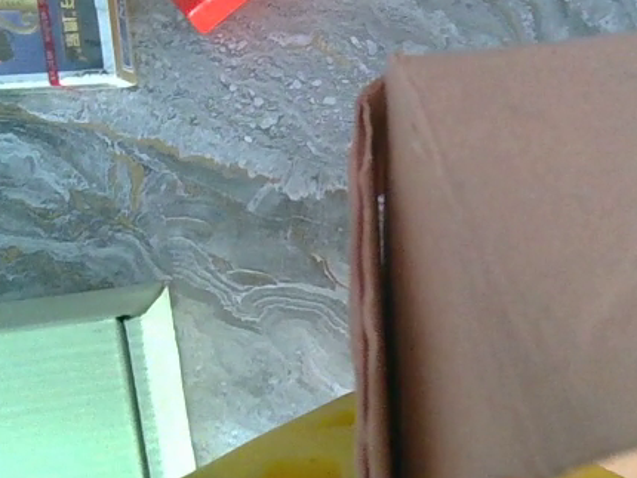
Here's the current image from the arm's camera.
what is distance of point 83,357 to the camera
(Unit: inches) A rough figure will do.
7
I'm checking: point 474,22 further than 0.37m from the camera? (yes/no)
no
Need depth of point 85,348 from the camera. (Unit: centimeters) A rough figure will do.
17
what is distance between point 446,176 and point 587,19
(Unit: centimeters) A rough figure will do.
18
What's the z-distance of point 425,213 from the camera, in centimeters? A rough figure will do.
7
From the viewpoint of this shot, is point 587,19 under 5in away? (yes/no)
no
